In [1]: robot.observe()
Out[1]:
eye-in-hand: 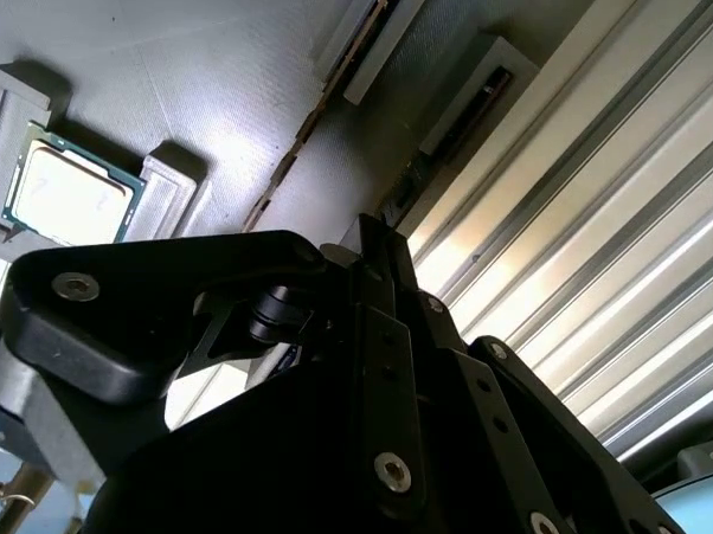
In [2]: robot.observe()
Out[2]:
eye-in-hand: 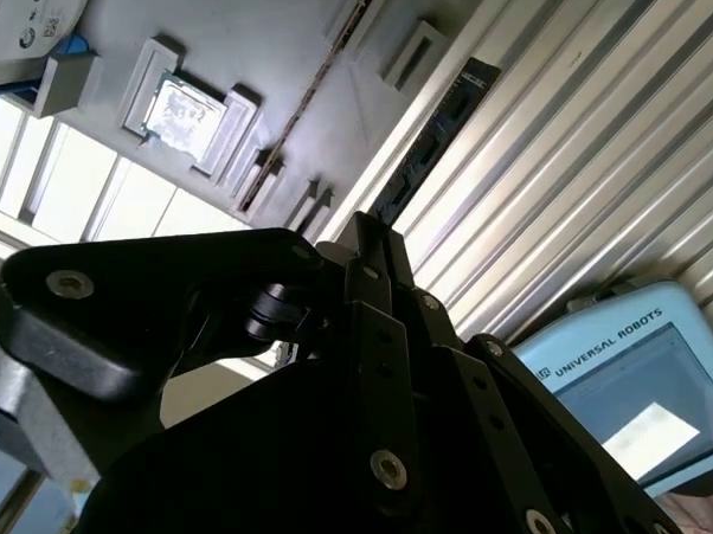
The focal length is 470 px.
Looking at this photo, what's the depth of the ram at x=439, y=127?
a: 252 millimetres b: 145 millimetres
b

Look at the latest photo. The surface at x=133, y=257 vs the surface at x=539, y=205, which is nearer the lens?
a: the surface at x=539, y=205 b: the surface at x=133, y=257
b

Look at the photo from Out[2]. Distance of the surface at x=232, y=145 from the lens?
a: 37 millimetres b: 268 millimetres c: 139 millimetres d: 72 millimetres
b

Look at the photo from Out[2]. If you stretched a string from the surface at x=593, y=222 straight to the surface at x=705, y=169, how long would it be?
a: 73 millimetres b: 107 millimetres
a

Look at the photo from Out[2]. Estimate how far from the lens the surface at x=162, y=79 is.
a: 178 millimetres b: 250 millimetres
b

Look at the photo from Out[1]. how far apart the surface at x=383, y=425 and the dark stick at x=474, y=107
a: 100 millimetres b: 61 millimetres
a

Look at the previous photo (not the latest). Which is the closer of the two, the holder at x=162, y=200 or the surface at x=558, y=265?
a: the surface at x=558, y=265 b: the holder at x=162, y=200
b

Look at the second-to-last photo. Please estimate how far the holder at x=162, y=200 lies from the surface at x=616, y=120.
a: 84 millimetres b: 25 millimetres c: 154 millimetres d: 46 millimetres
c

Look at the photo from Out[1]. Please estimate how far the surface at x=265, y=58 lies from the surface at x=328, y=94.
22 millimetres

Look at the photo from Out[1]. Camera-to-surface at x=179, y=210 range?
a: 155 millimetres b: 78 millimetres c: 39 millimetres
a

